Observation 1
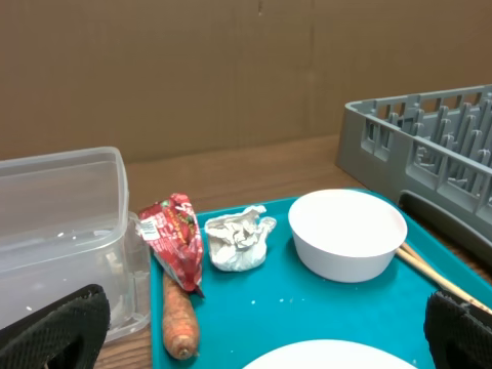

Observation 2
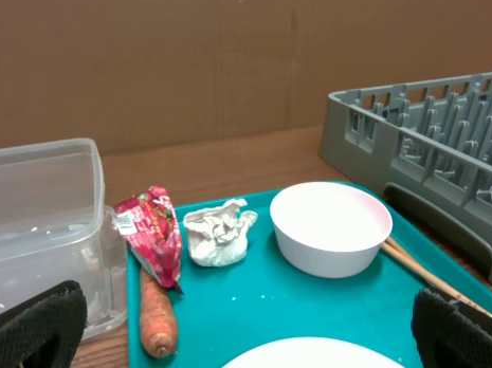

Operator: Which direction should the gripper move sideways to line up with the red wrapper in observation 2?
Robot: Left.
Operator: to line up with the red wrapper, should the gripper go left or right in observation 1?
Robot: Left.
